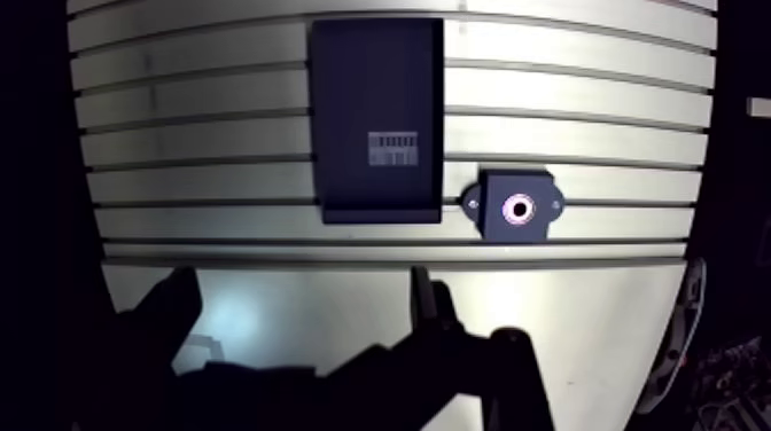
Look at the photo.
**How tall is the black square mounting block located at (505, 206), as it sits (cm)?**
2.2 cm.

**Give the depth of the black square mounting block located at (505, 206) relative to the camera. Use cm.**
45.3 cm.

